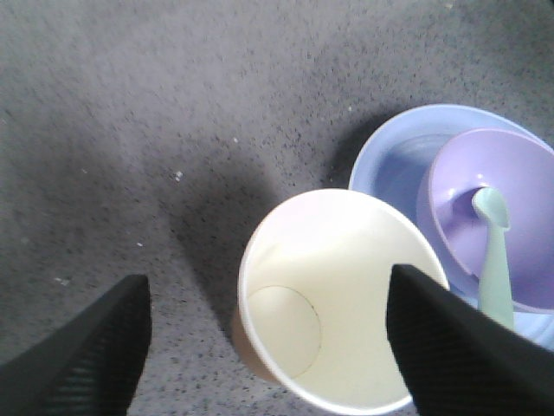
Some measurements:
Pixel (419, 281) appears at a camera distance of 10.5 cm.
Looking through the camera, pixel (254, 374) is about 26.8 cm away.
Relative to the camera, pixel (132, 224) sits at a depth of 29.7 cm.
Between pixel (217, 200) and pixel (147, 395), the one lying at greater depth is pixel (217, 200).
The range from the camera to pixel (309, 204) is 18.8 cm.
